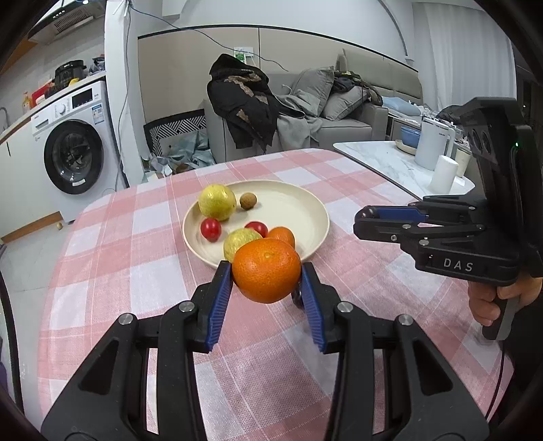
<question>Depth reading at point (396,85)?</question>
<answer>210 cm</answer>
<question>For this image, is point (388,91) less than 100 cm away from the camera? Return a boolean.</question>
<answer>false</answer>
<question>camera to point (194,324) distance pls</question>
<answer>7 cm</answer>
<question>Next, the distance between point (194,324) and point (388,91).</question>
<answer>306 cm</answer>
